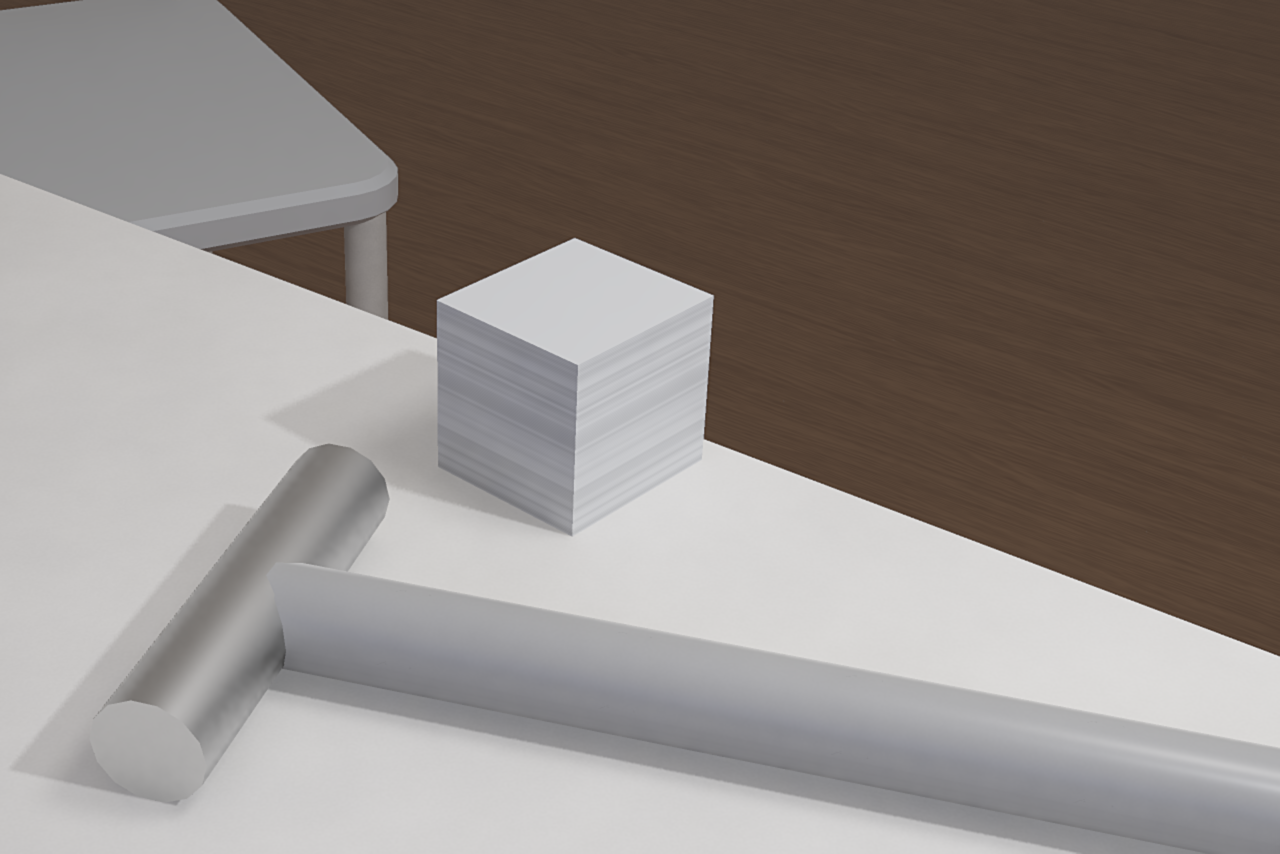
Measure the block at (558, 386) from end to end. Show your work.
Physical span ≈ 7.3 cm
Opposite edges: (437, 378), (705, 396)
Span in pixels = √((705 − 437)² + (396 − 378)²) = 269 px
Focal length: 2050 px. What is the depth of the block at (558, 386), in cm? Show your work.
Depth = focal length × physical span / span in pixels = 2050 × 7.3 / 269 = 55.6 cm
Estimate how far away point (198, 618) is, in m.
0.455
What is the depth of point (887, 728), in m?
0.441
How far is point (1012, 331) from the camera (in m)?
2.193
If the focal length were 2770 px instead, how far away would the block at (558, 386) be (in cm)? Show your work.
Depth = focal length × physical span / span in pixels = 2770 × 7.3 / 269 = 75.2 cm
